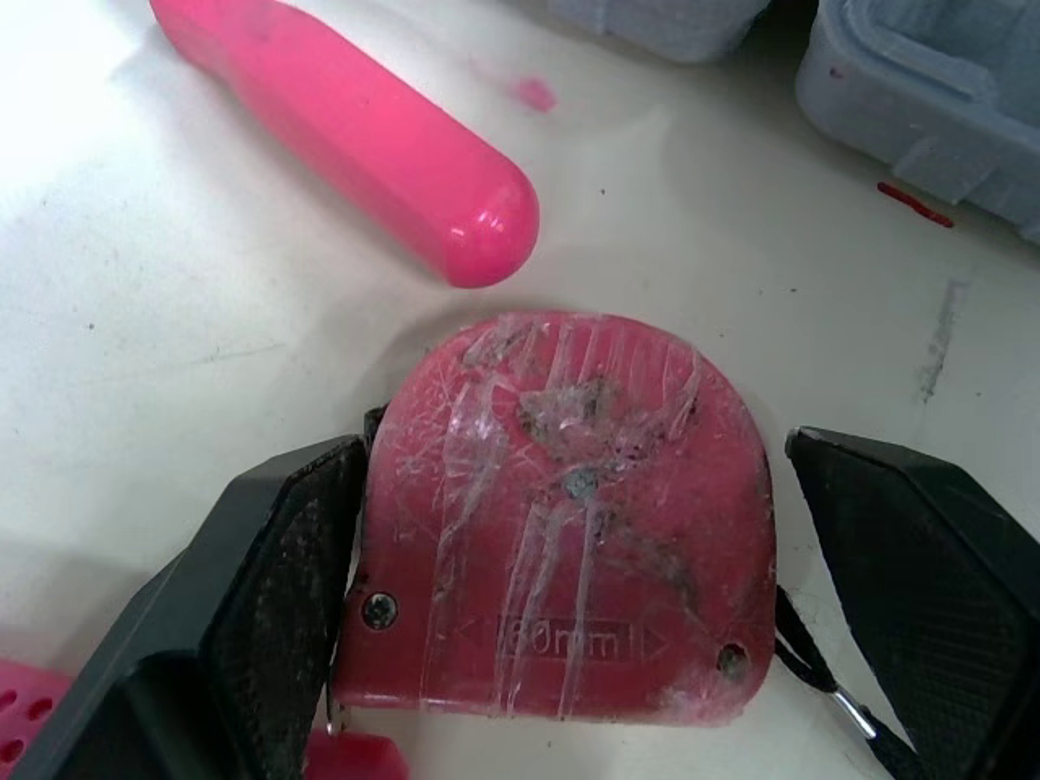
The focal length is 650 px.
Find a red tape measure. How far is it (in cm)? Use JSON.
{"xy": [561, 520], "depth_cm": 8.3}
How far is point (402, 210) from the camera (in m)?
0.10
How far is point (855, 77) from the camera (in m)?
0.11
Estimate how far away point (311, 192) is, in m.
0.11
